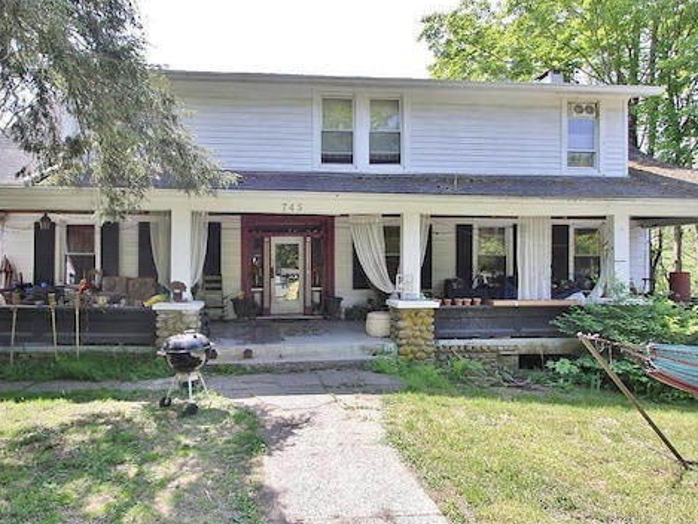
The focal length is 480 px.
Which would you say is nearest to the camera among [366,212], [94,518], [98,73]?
[94,518]

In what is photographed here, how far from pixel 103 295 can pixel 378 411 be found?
6442mm

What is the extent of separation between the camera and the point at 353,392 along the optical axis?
22.1 ft

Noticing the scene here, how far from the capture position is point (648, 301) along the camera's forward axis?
29.6 feet

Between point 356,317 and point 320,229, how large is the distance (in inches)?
87.5

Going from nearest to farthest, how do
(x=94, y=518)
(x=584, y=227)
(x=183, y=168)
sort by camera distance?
(x=94, y=518) → (x=183, y=168) → (x=584, y=227)

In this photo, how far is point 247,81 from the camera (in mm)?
9377

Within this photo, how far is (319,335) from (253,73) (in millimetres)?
5222

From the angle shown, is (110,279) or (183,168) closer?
(183,168)

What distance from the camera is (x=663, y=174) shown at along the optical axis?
1121cm

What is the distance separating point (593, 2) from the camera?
1598cm

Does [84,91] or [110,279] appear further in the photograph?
[110,279]

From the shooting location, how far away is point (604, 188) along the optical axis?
983cm

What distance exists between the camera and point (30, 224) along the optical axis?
10323mm

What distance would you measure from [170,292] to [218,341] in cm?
119

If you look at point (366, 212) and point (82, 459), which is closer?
point (82, 459)

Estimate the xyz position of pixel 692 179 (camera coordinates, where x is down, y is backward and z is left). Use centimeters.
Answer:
(-173, -1085, -713)

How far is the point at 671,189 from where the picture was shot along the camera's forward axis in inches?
387

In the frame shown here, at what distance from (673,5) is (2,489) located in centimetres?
1984

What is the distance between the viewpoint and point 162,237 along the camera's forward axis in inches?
367

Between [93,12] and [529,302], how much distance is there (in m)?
7.90

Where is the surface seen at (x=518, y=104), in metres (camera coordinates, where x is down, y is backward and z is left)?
(-3.36, -10.74, -3.59)

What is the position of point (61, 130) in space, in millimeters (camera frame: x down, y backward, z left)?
(-1826, -6374, 3990)
